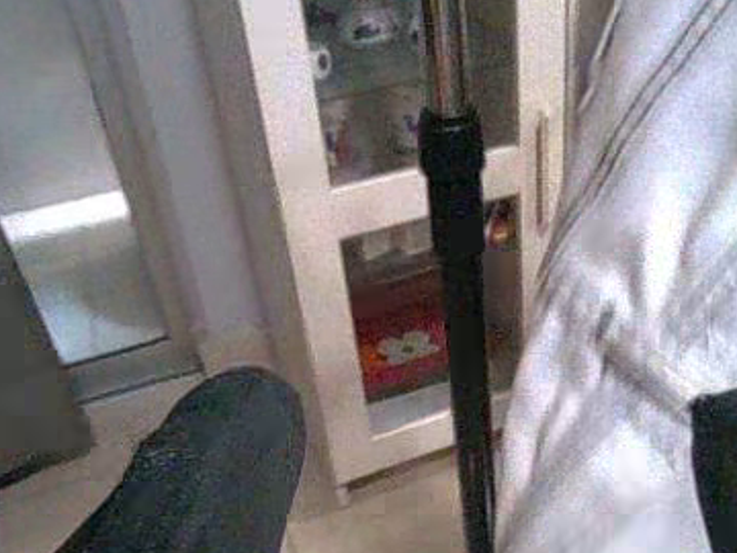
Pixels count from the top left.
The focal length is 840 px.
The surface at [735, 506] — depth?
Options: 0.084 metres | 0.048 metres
0.084 metres
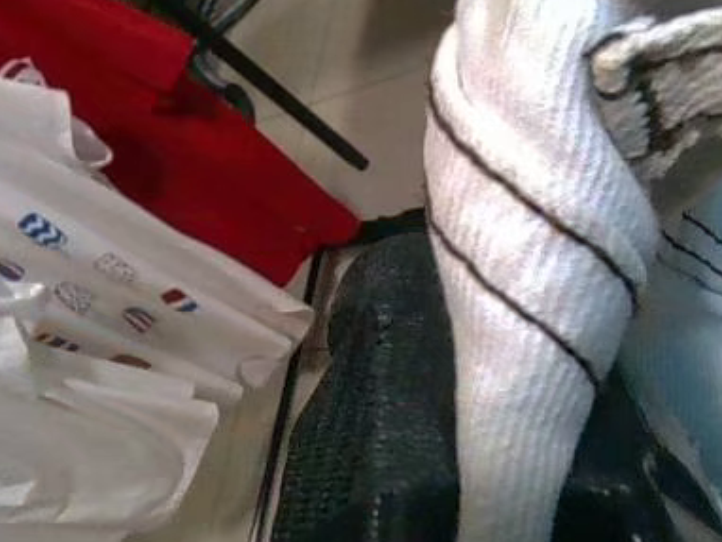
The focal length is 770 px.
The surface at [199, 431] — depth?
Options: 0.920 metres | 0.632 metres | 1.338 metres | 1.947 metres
0.920 metres
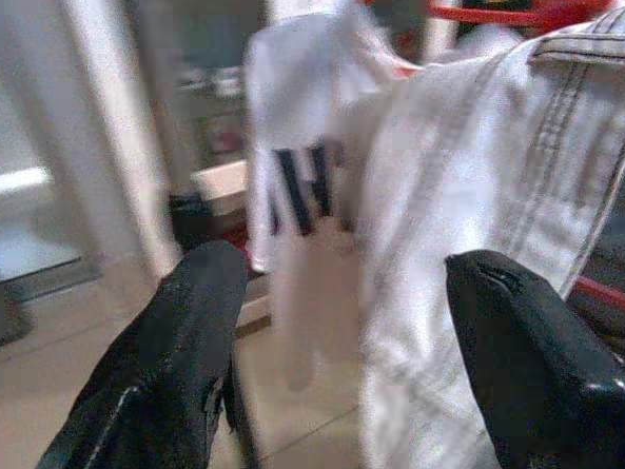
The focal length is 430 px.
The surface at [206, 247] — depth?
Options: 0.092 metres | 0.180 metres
0.092 metres
